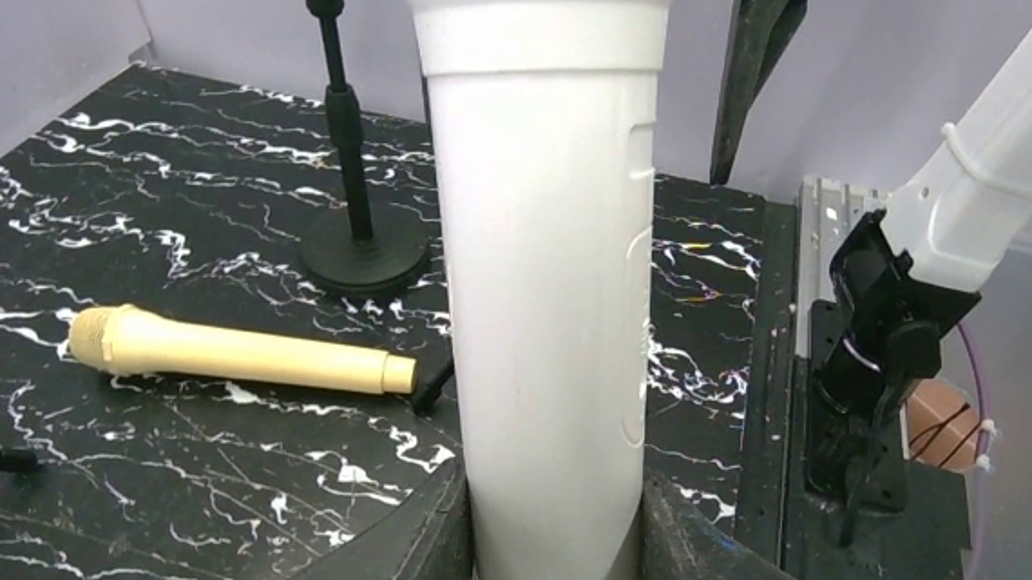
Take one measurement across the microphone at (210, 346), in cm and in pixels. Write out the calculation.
Physical size ~ 23.2 cm
Edge pixels: (69, 335), (416, 362)
Size in pixels = sqrt((416 - 69)**2 + (362 - 335)**2) = 348 px
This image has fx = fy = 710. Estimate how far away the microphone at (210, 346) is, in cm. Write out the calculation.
Distance = focal length * physical size / size in pixels = 710 * 23.2 / 348 = 47.3 cm
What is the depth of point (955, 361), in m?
0.590
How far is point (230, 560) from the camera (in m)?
0.426
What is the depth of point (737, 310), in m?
0.607
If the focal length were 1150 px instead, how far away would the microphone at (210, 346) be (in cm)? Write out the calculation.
Distance = focal length * physical size / size in pixels = 1150 * 23.2 / 348 = 76.7 cm
